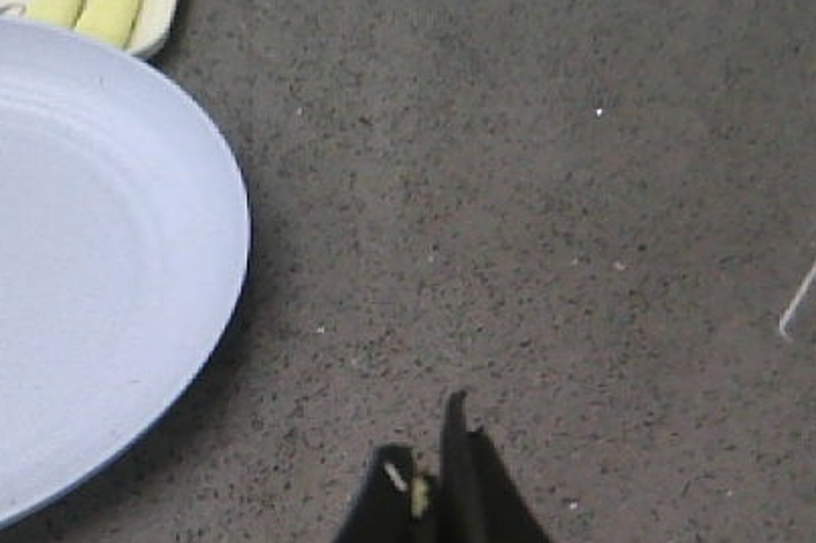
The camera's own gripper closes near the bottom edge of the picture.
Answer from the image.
[INFO] the plate at <11, 209> lateral offset from jaws: 15 cm left.
[INFO] fingertips to the plate at <11, 209> along approach axis: 25 cm.
